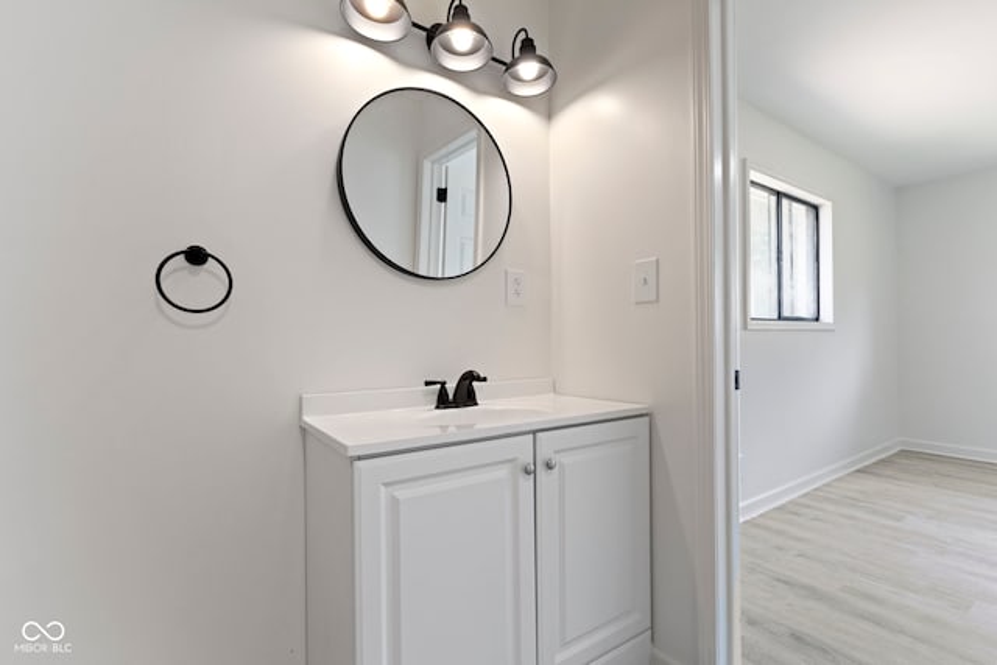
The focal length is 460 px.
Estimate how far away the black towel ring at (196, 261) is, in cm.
113.7
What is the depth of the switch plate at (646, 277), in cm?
142.0
